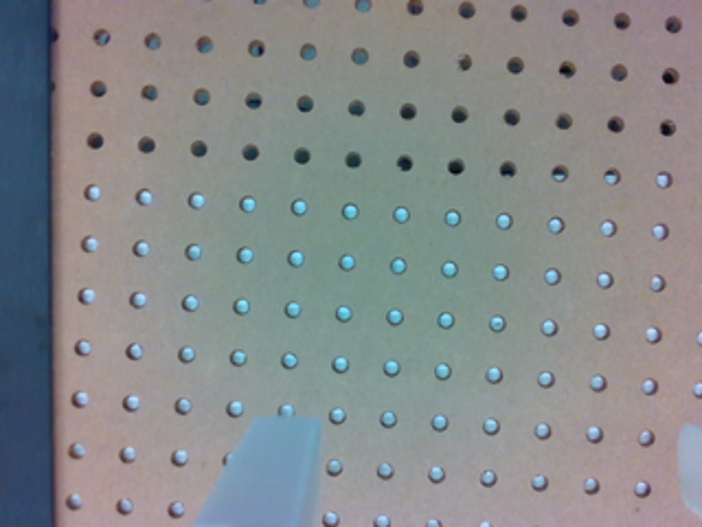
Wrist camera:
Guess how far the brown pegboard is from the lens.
33.2 cm
